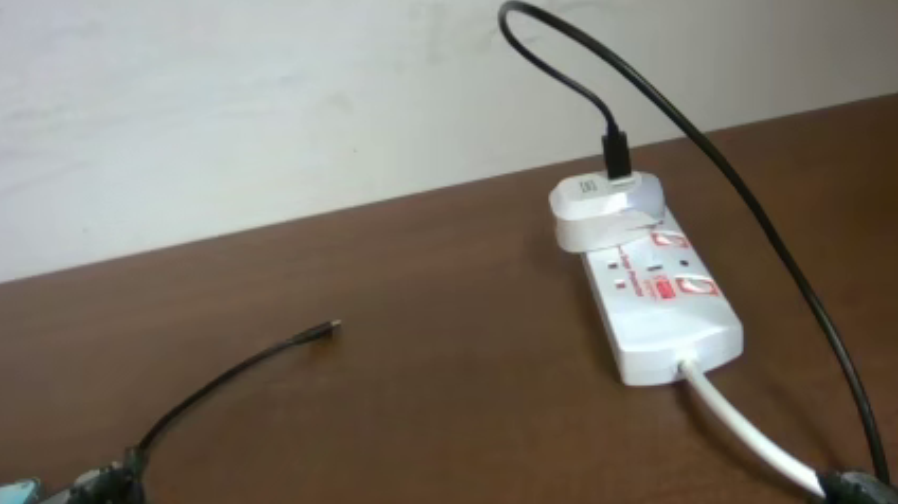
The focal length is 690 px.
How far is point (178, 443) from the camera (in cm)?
38.7
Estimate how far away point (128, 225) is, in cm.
62.8
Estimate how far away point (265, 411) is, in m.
0.40
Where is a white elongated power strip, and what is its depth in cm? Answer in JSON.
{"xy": [670, 318], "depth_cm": 35.4}
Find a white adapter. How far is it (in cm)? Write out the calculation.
Location: (608, 210)
Opposite edges: (555, 219), (663, 197)
Size in the image = √((663 − 555)² + (219 − 197)²) = 110 px
Real size ≈ 6.9 cm
Depth = focal length × real size ÷ size in the image = 690 × 6.9 ÷ 110 = 43.3 cm
